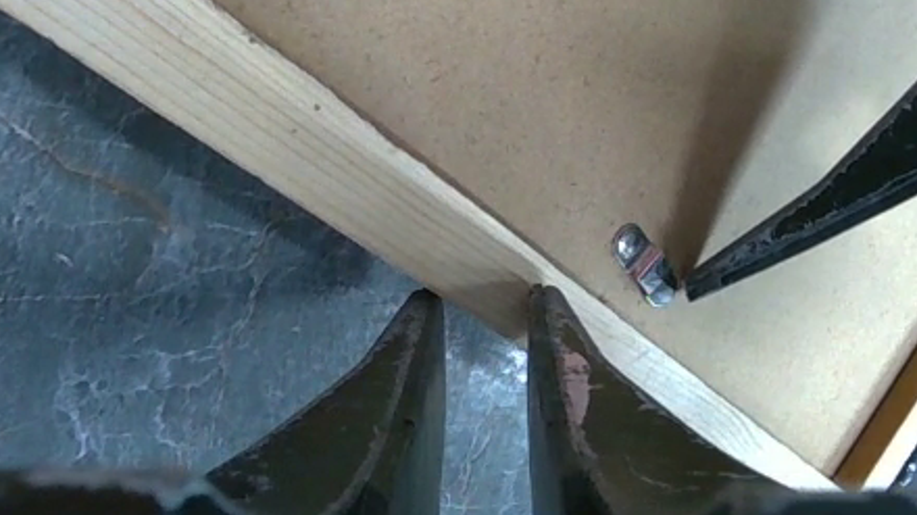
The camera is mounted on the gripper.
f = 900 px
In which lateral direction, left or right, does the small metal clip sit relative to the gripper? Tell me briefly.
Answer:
Looks like right.
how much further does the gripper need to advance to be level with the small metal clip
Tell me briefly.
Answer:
2.1 centimetres in the pointing direction.
